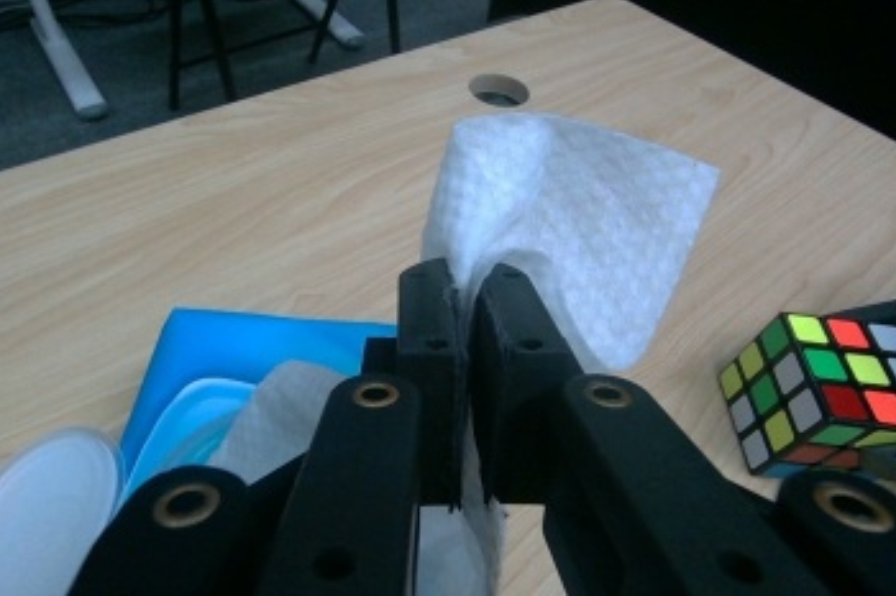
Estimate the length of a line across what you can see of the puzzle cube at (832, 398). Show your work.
Physical span ≈ 6.6 cm
Opposite edges: (800, 315), (857, 463)
Span in pixels = √((857 − 800)² + (463 − 315)²) = 159 px
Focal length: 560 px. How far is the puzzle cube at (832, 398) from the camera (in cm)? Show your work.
Depth = focal length × physical span ÷ span in pixels = 560 × 6.6 ÷ 159 = 23.2 cm
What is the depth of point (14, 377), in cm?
25.9
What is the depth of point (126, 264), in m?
0.306
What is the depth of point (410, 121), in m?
0.415
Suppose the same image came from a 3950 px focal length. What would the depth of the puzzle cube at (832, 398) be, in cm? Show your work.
Depth = focal length × physical span ÷ span in pixels = 3950 × 6.6 ÷ 159 = 164.0 cm
